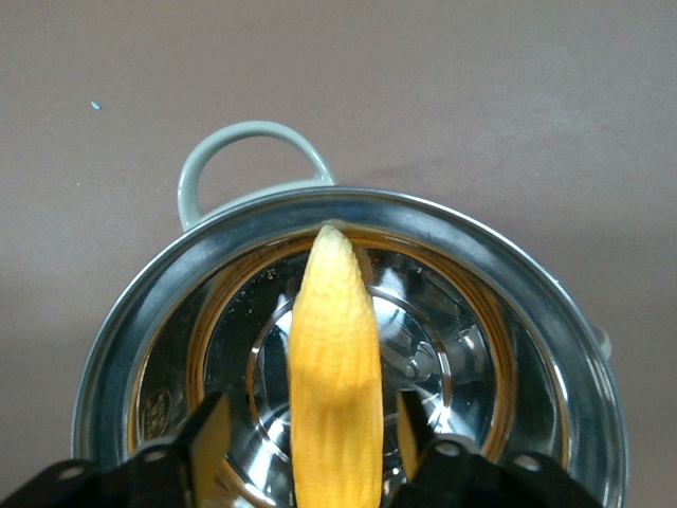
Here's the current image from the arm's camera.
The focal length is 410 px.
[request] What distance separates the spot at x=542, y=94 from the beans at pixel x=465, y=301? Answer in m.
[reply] Not in view.
